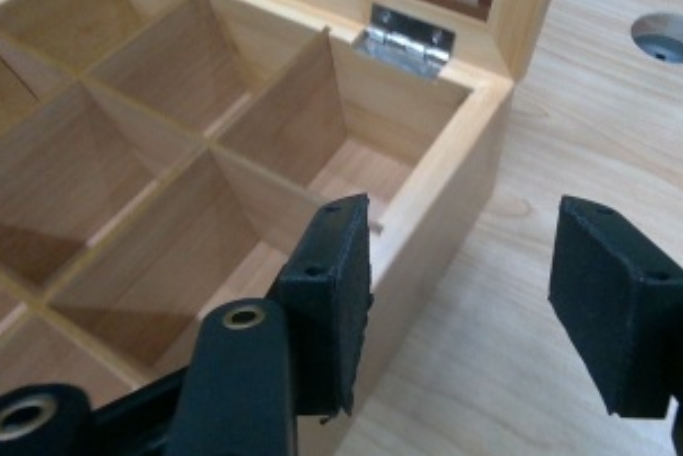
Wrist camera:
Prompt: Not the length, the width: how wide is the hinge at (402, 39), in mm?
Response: It's about 21 mm across.

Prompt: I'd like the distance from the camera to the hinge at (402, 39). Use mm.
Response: The camera is 196 mm from the hinge at (402, 39).

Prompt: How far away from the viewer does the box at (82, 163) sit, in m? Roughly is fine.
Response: Depth: 0.20 m.

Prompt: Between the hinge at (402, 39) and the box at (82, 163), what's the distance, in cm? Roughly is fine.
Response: Around 14 cm, point to point.

